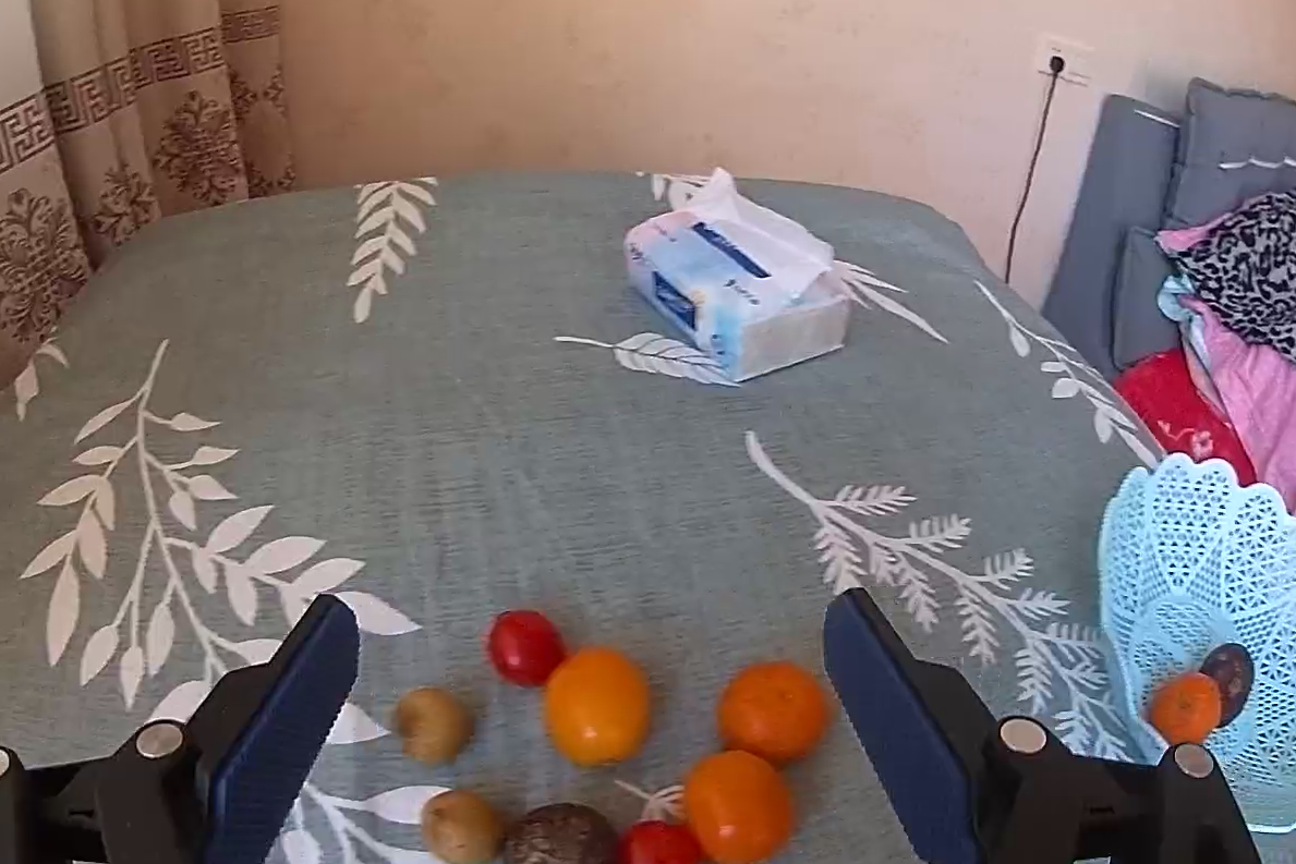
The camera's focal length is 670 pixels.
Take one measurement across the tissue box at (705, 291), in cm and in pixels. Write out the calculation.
Physical size: about 14.6 cm
Edge pixels: (626, 256), (833, 349)
Apparent size = sqrt((833 - 626)^2 + (349 - 256)^2) = 227 px
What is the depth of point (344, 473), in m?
0.314
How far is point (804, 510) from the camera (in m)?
0.312
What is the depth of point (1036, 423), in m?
0.363
